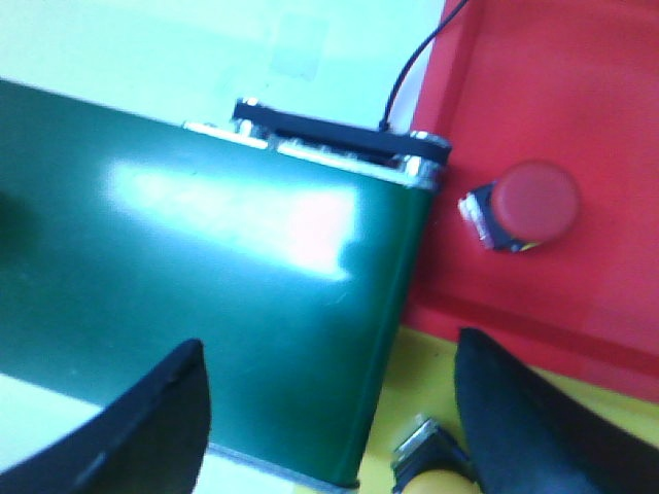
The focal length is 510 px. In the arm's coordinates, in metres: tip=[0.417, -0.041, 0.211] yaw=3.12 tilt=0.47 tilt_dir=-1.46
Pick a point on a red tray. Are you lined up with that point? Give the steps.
Red tray: pixel (546, 79)
Where the gripper would land: (355, 331)
Gap right in the picture ≈ 0.116 m
Gap up in the picture ≈ 0.142 m
Picture right, in the arm's axes = (cos(yaw), sin(yaw)) = (cos(3.12), sin(3.12)) = (-1.000, 0.022)
Picture up, in the arm's axes = (-sin(yaw), cos(yaw)) = (-0.022, -1.000)
Move = gap right · picture right + gap up · picture up = 0.116 · (-1.000, 0.022) + 0.142 · (-0.022, -1.000) = (-0.119, -0.139) m
Goal = tip + move = (0.417, -0.041) + (-0.119, -0.139) = (0.298, -0.180) m
Length of the move = √((-0.119)² + (-0.139)²) = 0.183 m
Lined up (within 0.02 m)? 0.183 ≥ 0.02, so no
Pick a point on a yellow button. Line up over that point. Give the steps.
Yellow button: pixel (447, 479)
Where the gripper would land: (355, 331)
Gap right in the picture ≈ 0.039 m
Gap up in the picture ≈ -0.065 m
Picture right, in the arm's axes = (cos(yaw), sin(yaw)) = (cos(3.12), sin(3.12)) = (-1.000, 0.022)
Picture up, in the arm's axes = (-sin(yaw), cos(yaw)) = (-0.022, -1.000)
Move = gap right · picture right + gap up · picture up = 0.039 · (-1.000, 0.022) + (-0.065) · (-0.022, -1.000) = (-0.038, 0.066) m
Goal = tip + move = (0.417, -0.041) + (-0.038, 0.066) = (0.379, 0.025) m
Length of the move = √((-0.038)² + 0.066²) = 0.076 m
Lined up already (within 0.02 m)? 0.076 ≥ 0.02, so no
